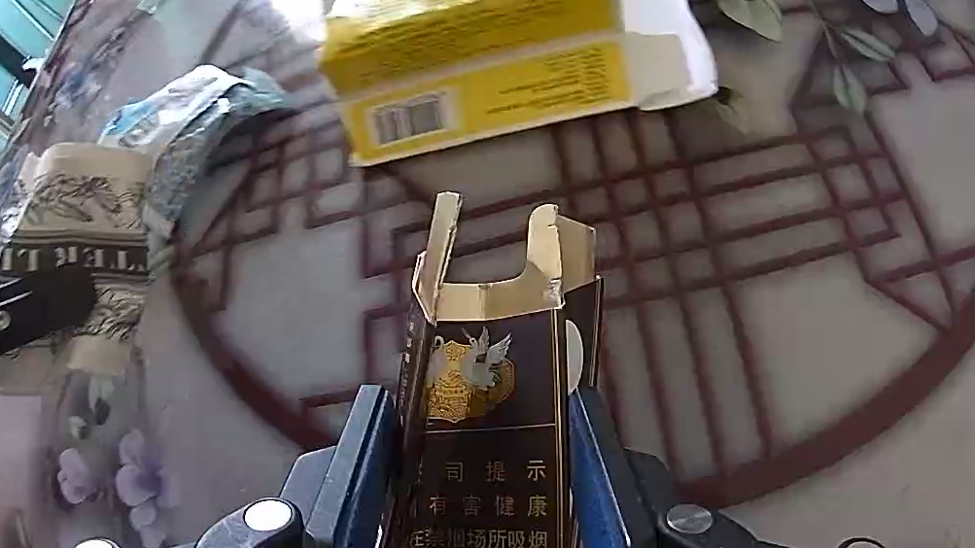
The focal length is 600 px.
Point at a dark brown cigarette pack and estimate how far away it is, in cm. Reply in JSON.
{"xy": [477, 528], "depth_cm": 10.0}
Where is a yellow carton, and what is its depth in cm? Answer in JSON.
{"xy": [515, 37], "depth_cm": 20.8}
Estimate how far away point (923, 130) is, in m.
0.176
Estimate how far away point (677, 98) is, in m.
0.206
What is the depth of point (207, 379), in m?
0.220
